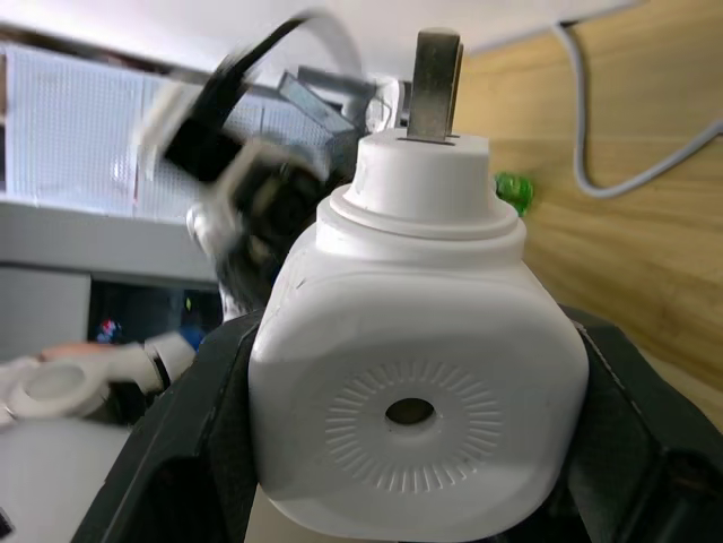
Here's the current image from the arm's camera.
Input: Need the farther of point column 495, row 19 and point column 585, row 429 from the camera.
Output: Point column 495, row 19
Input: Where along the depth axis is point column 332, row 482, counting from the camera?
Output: Roughly 0.080 metres
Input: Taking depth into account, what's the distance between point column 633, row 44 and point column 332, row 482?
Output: Roughly 0.397 metres
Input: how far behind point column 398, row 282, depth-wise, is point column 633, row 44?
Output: Roughly 0.267 metres
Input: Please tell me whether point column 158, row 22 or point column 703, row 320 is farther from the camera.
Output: Point column 158, row 22
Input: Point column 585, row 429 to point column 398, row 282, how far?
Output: Roughly 0.042 metres
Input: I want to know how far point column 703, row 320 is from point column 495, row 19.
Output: Roughly 0.409 metres
